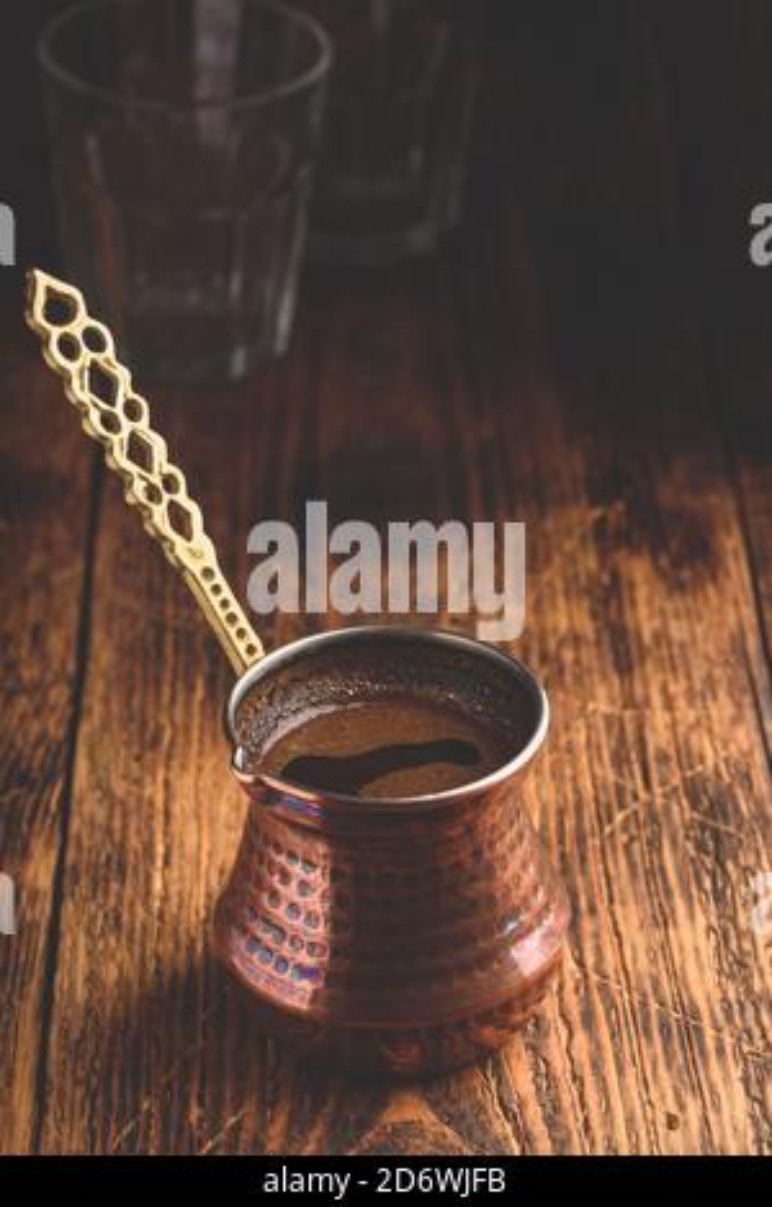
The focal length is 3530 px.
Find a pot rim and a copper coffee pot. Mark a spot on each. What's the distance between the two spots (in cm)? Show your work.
Pot rim: at (387, 636), depth ≈ 78.2 cm
Copper coffee pot: at (346, 866), depth ≈ 74.2 cm
Difference in the image plane ≈ 4.9 cm
Depth difference = 78.2 − 74.2 = 4.0 cm
Distance = √(difference in the image plane² + depth difference²) = √(4.9² + 4.0²) = 6.3 cm
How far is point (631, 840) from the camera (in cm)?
83.6
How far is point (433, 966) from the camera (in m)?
0.748
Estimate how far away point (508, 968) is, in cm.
75.7
